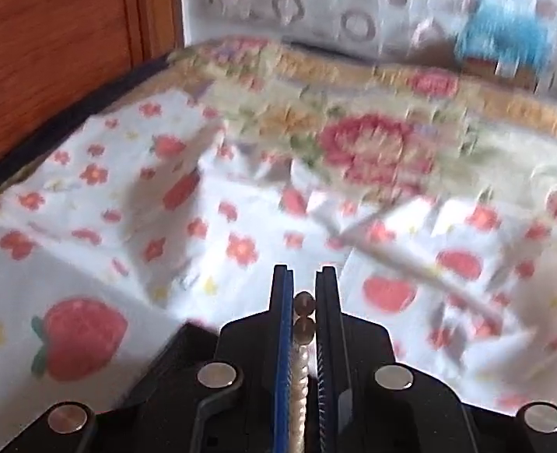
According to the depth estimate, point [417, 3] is 1720mm from the camera.
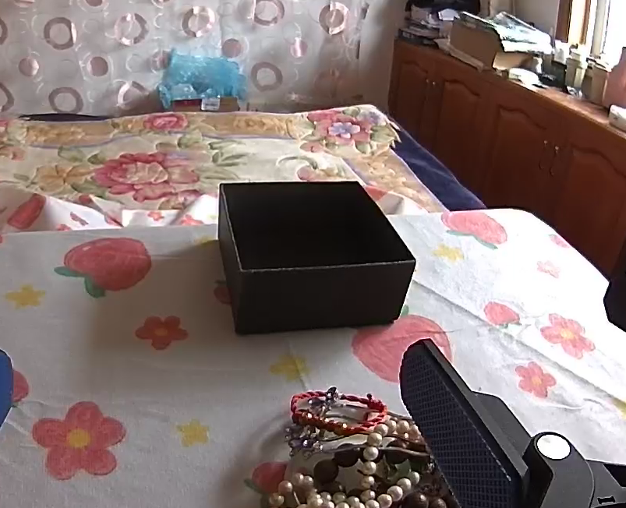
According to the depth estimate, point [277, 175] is 1210mm from the camera.
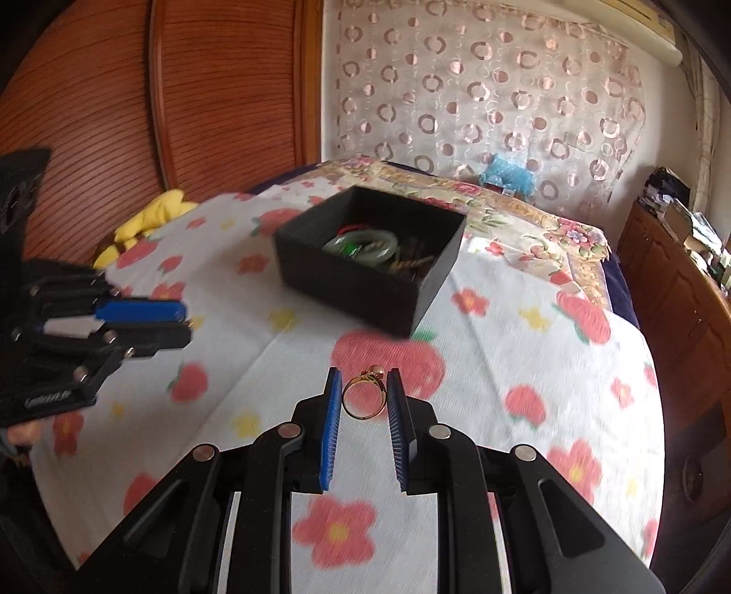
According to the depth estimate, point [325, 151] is 2118mm from the camera.
